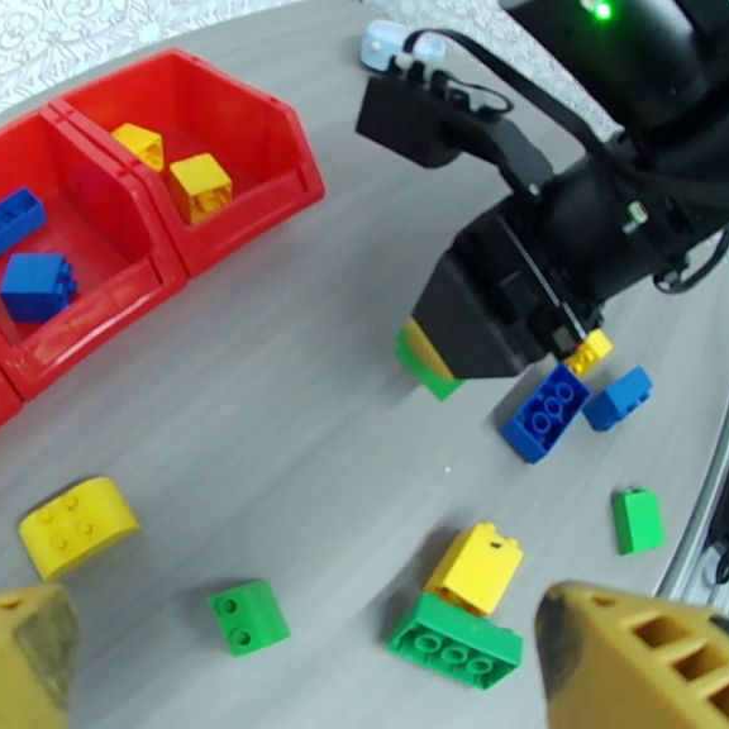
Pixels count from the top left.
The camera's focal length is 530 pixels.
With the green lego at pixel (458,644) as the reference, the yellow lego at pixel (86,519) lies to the left in the picture.
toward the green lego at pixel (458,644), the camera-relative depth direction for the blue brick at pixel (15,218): closer
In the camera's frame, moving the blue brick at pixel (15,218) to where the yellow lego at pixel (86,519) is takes 9.8 cm to the right, 18.6 cm down and 8.9 cm back.
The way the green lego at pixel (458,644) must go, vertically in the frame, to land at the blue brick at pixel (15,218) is up.
